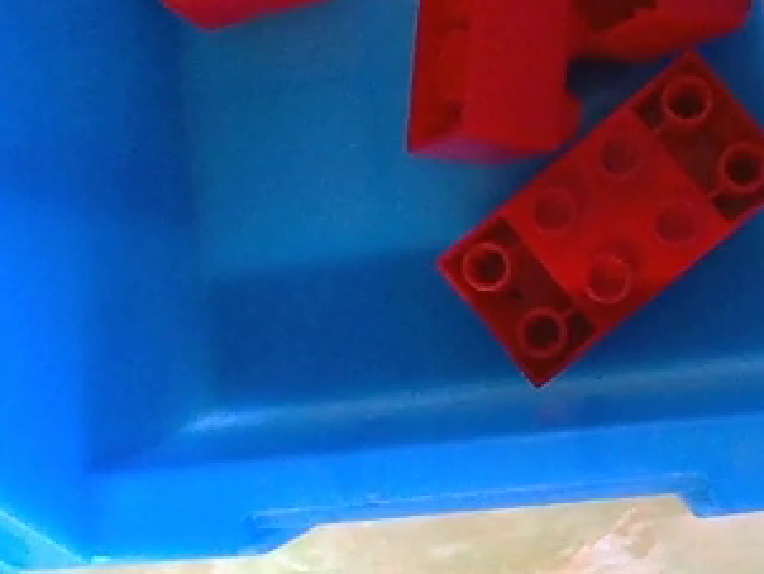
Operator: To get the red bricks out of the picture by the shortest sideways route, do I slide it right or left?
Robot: Right.
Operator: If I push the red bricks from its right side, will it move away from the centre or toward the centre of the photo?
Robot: Toward the centre.
